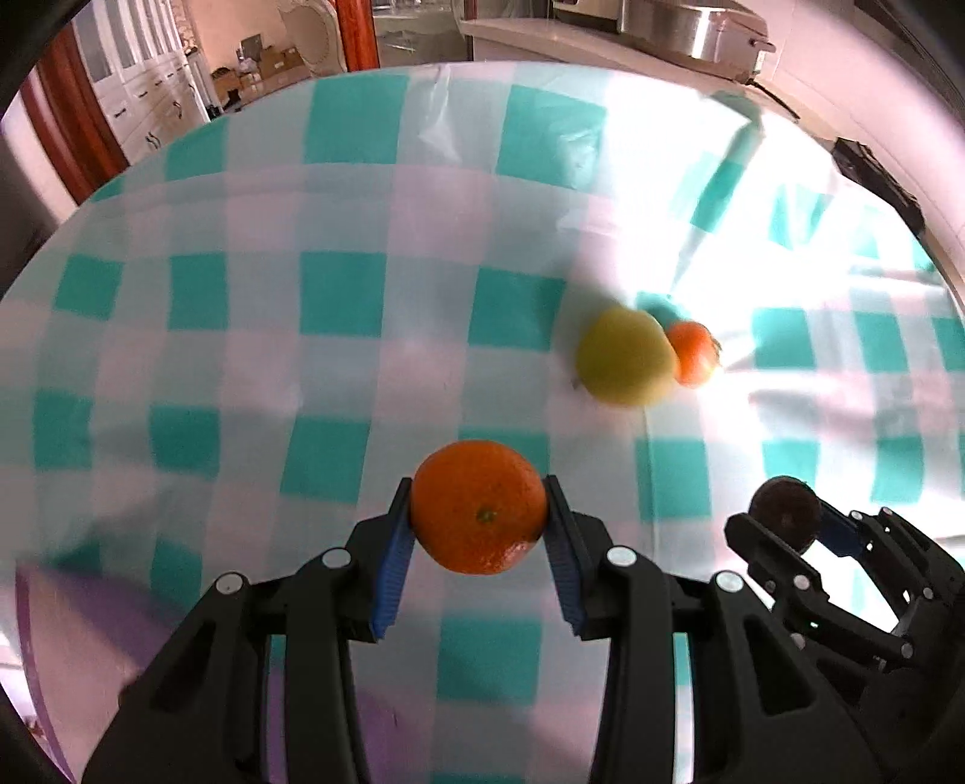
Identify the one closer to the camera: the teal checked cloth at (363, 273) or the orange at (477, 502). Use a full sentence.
In this photo, of the teal checked cloth at (363, 273) and the orange at (477, 502), the one closer to the camera is the orange.
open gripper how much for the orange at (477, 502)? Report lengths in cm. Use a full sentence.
The width of the orange at (477, 502) is 3.8 cm.
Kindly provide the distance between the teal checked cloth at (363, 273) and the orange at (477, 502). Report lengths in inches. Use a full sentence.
The teal checked cloth at (363, 273) and the orange at (477, 502) sit about 6.5 in from each other.
